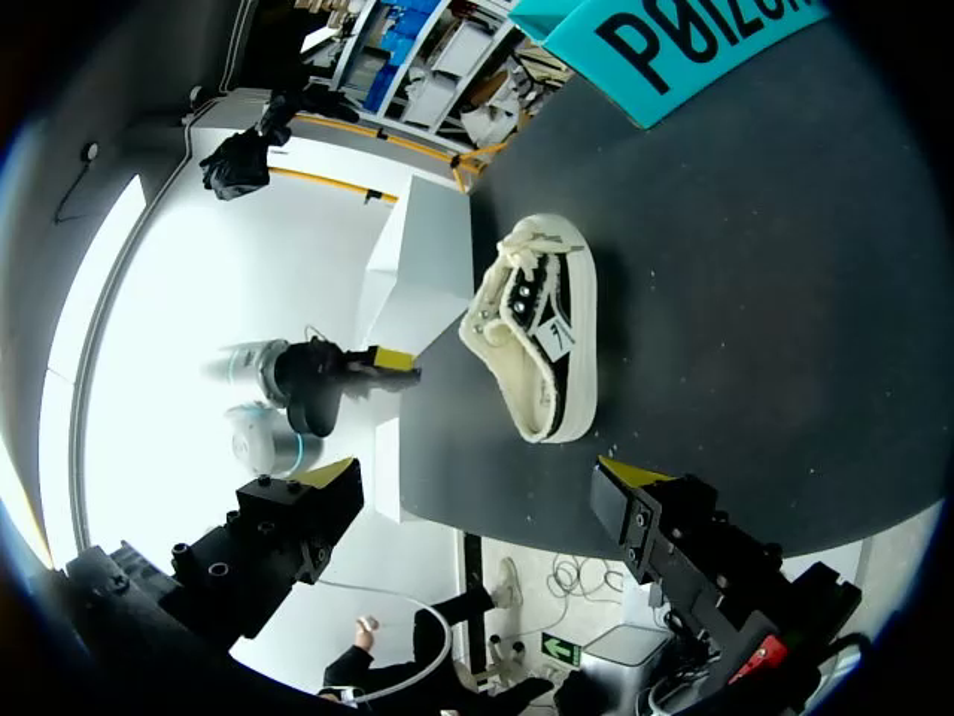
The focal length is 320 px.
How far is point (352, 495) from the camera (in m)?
0.100
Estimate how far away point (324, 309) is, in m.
1.591
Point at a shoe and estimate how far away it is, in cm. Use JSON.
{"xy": [528, 324], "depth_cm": 27.0}
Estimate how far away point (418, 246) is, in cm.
51.5
